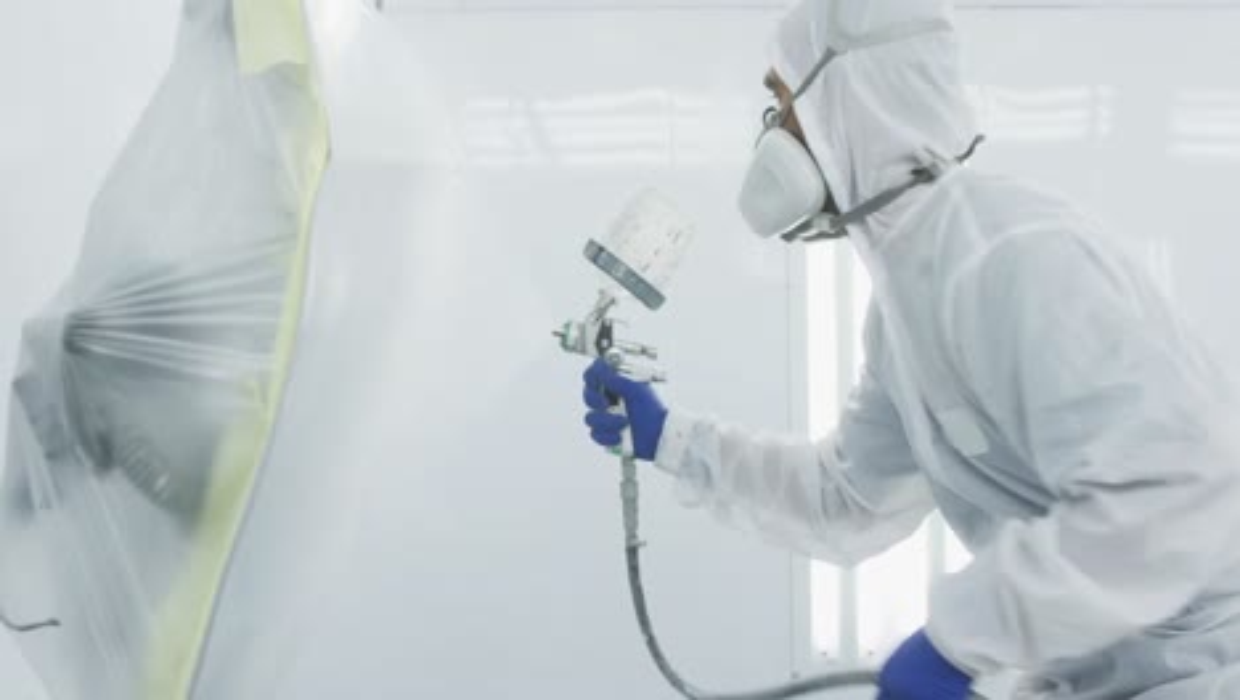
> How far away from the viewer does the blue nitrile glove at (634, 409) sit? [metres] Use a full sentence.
The range from the camera to the blue nitrile glove at (634, 409) is 1.805 m.
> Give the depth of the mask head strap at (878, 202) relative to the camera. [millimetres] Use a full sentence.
In this image, the depth of the mask head strap at (878, 202) is roughly 1586 mm.
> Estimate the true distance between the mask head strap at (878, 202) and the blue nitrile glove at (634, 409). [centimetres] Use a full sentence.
The Euclidean distance from the mask head strap at (878, 202) to the blue nitrile glove at (634, 409) measures 37.3 cm.
